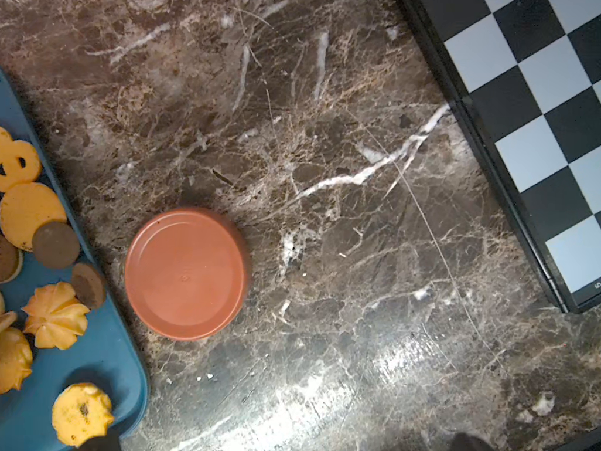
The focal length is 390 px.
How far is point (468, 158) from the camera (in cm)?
26.5
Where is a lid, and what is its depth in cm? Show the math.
Pixel: (187, 258)
Opposite edges: (125, 274), (249, 274)
Size in pixels = 249 - 125 = 124 px
True size: about 8.1 cm
Depth = focal length * true size / size in pixels = 390 * 8.1 / 124 = 25.5 cm
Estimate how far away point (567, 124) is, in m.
0.235
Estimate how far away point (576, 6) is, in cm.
23.2
